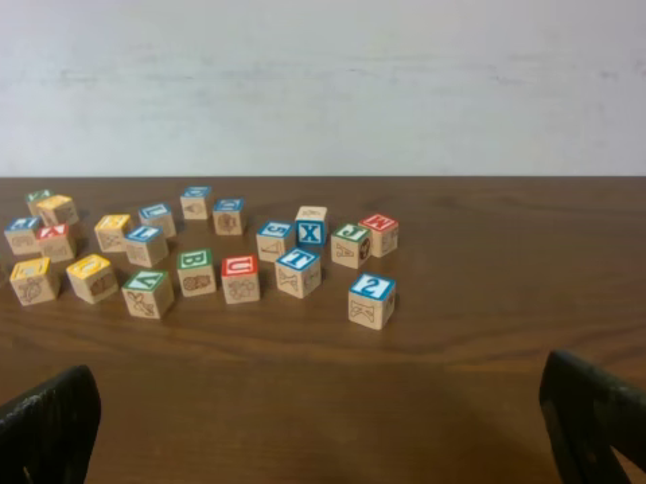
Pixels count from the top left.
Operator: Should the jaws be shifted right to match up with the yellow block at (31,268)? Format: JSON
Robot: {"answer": false}
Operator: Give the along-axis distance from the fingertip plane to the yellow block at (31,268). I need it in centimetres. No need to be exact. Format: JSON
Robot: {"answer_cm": 28}
